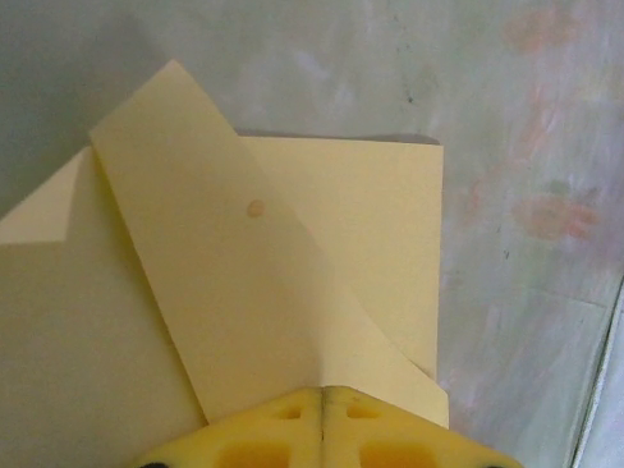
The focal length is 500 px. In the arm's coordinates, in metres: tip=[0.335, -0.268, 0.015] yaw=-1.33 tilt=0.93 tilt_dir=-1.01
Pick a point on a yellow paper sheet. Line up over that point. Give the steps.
Yellow paper sheet: at (264, 320)
Where the gripper would land: (321, 380)
Error right in the image ≈ -0.013 m
Error up in the image ≈ 0.018 m
Image right, in the arm's axes = (cos(yaw), sin(yaw)) = (cos(-1.33), sin(-1.33)) = (0.238, -0.971)
Image up, in the arm's axes = (-sin(yaw), cos(yaw)) = (0.971, 0.238)
Move = error right × image right + error up × image up = -0.013 × (0.238, -0.971) + 0.018 × (0.971, 0.238) = (0.014, 0.017) m
New position = tip + move = (0.335, -0.268) + (0.014, 0.017) = (0.349, -0.251) m
Distance to move = √(0.014² + 0.017²) = 0.022 m
Lined up before moving (within 0.02 m)? 0.022 ≥ 0.02, so no
